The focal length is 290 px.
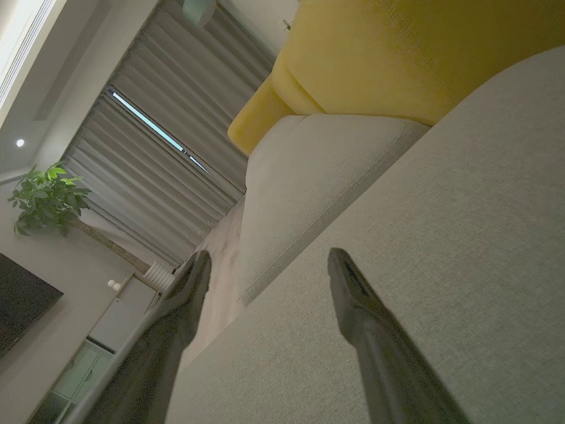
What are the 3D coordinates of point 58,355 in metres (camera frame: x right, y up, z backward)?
(-1.790, -1.141, -2.096)

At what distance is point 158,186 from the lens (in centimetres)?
366.8

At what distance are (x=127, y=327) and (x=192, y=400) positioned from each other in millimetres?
2434

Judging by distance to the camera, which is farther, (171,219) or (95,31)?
(171,219)

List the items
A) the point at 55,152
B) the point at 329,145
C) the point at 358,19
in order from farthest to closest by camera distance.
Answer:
the point at 55,152 → the point at 329,145 → the point at 358,19

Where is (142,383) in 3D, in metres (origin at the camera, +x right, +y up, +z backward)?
(-0.031, -0.038, -0.060)

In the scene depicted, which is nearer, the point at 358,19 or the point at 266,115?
the point at 358,19

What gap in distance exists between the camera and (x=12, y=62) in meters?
2.309

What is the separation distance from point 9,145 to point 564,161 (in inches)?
162.16

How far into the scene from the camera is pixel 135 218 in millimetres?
3754

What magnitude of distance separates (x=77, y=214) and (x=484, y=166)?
11.999 ft

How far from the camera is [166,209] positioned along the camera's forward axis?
3765mm

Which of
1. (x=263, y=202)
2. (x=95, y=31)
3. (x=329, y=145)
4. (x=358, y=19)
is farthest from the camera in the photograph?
(x=95, y=31)

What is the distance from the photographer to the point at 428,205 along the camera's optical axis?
30.4 centimetres

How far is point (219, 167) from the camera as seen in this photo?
3654 millimetres

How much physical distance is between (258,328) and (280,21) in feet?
7.414

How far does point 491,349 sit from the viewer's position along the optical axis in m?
0.171

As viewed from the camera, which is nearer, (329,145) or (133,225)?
(329,145)

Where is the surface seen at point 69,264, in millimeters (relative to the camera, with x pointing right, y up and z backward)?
(-2191, -530, -2800)

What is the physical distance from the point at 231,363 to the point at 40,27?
10.582ft

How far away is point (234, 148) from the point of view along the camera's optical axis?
3.598m

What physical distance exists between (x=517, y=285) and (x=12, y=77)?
3522mm

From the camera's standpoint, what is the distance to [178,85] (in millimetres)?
3344
